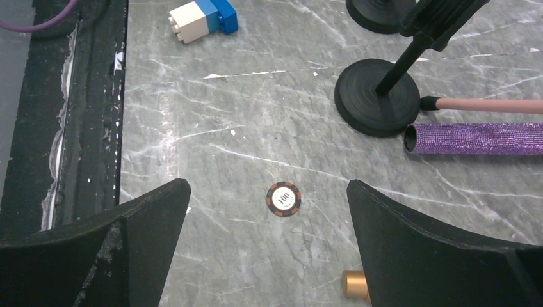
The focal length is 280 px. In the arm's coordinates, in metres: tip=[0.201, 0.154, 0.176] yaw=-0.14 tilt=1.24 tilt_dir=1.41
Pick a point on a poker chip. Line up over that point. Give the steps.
Poker chip: pixel (283, 196)
Spot straight below the gripper: (260, 225)
Error right in the picture ≈ 0.026 m
Error up in the picture ≈ 0.032 m
Picture right, in the arm's axes = (cos(yaw), sin(yaw)) = (cos(-0.14), sin(-0.14)) = (0.990, -0.140)
Picture up, in the arm's axes = (-sin(yaw), cos(yaw)) = (0.140, 0.990)
Move = error right × picture right + error up × picture up = 0.026 × (0.990, -0.140) + 0.032 × (0.140, 0.990) = (0.030, 0.028) m
Target = tip + move = (0.201, 0.154) + (0.030, 0.028) = (0.231, 0.182) m
Distance to move = √(0.030² + 0.028²) = 0.041 m
Lined up to begin with (within 0.02 m)? 0.041 ≥ 0.02, so no
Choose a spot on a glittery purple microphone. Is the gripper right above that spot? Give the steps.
Glittery purple microphone: pixel (430, 139)
Spot straight below the gripper: (260, 225)
Error right in the picture ≈ 0.197 m
Error up in the picture ≈ 0.097 m
Picture right, in the arm's axes = (cos(yaw), sin(yaw)) = (cos(-0.14), sin(-0.14)) = (0.990, -0.140)
Picture up, in the arm's axes = (-sin(yaw), cos(yaw)) = (0.140, 0.990)
Move = error right × picture right + error up × picture up = 0.197 × (0.990, -0.140) + 0.097 × (0.140, 0.990) = (0.209, 0.068) m
Target = tip + move = (0.201, 0.154) + (0.209, 0.068) = (0.410, 0.222) m
Distance to move = √(0.209² + 0.068²) = 0.220 m
Lined up (within 0.02 m)? 0.220 ≥ 0.02, so no
